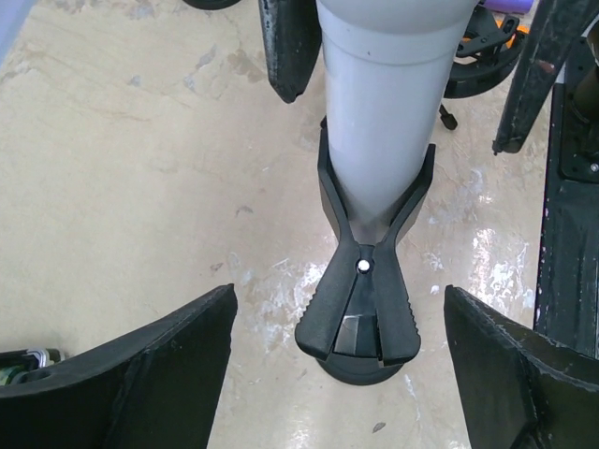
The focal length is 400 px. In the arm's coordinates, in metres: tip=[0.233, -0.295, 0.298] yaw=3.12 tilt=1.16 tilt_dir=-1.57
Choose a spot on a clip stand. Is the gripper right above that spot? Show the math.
Clip stand: pixel (356, 331)
Spot straight below the gripper: (339, 294)
Error right in the picture ≈ 0.007 m
Error up in the picture ≈ -0.015 m
Picture right, in the arm's axes = (cos(yaw), sin(yaw)) = (cos(3.12), sin(3.12)) = (-1.000, 0.022)
Picture up, in the arm's axes = (-sin(yaw), cos(yaw)) = (-0.022, -1.000)
Move = error right · picture right + error up · picture up = 0.007 · (-1.000, 0.022) + (-0.015) · (-0.022, -1.000) = (-0.007, 0.015) m
Goal = tip + move = (0.233, -0.295) + (-0.007, 0.015) = (0.226, -0.280) m
Length of the move = √((-0.007)² + 0.015²) = 0.017 m
Lined up (within 0.02 m)? 0.017 < 0.02, so yes
